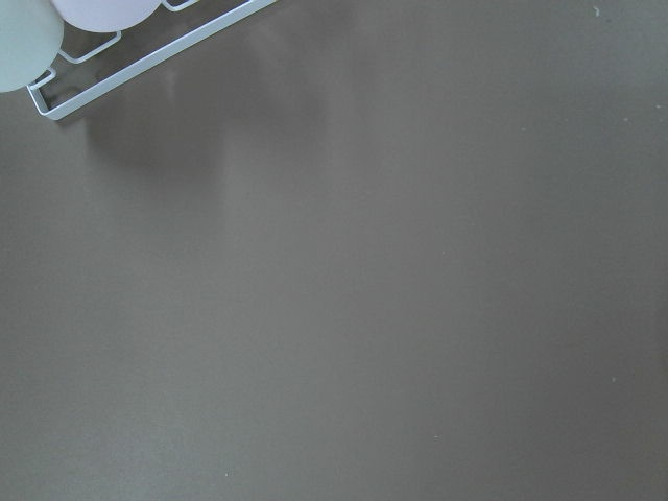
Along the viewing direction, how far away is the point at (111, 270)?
about 381 millimeters

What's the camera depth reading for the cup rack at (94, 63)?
about 384 millimeters

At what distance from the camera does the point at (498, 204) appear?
about 361 millimeters

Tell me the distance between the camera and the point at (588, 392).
about 352 millimeters

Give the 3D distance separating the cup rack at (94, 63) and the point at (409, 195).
about 270 millimeters

